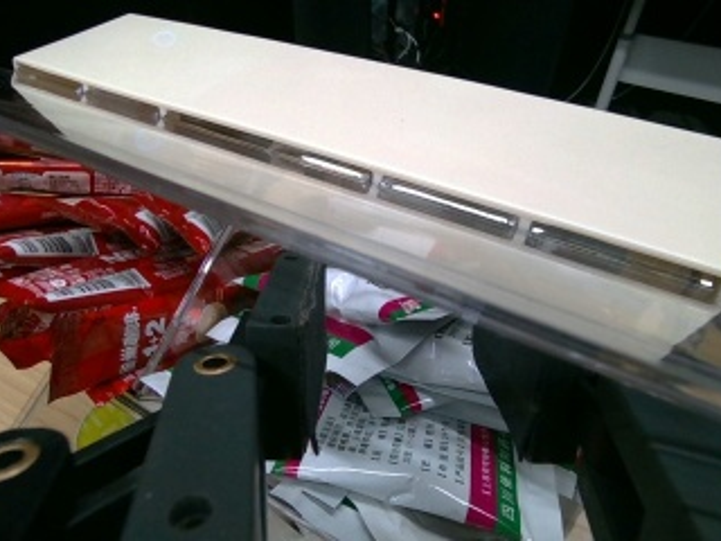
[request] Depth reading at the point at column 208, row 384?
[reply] about 0.065 m
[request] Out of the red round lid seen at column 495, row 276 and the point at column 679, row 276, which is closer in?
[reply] I can't find the red round lid in this picture.
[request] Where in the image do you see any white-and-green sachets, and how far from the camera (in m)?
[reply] column 415, row 449, 0.134 m
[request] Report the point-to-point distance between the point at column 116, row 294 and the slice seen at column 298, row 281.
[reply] No slice in view, so I can't say.
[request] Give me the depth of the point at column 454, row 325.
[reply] about 0.142 m
